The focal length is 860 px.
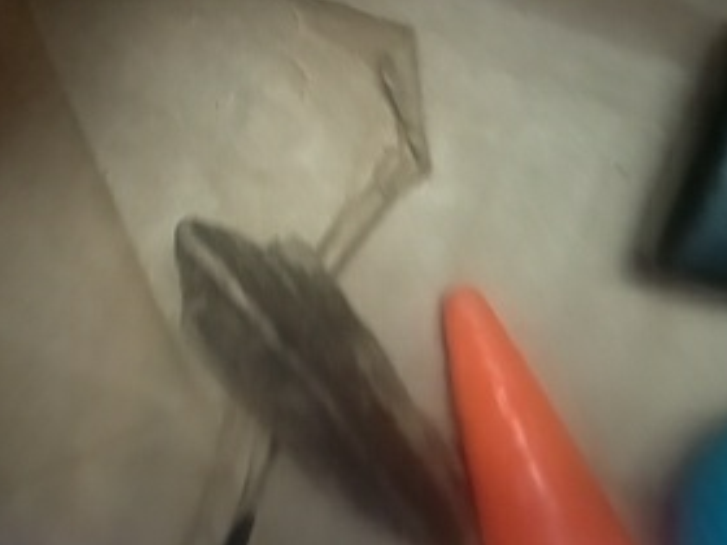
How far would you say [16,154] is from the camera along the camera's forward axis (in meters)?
0.154

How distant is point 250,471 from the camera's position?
0.151 m

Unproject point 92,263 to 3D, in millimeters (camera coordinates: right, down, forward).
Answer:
(-48, -2, 155)

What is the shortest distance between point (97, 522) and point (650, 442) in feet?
0.328

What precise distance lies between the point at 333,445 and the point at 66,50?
8.5cm

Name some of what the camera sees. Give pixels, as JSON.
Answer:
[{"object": "wood chip", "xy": [320, 382]}]

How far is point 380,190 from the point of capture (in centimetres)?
15.3

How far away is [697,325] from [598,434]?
0.026 metres

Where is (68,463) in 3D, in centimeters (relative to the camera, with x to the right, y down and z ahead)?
(-5.2, 3.4, 15.2)

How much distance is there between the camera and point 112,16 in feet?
0.507

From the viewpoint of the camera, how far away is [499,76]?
6.03 inches

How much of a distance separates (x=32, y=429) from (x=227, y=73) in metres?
0.072

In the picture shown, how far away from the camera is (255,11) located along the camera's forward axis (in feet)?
0.509

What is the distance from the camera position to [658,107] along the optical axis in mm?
153

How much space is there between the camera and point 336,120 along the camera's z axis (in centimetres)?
15.4
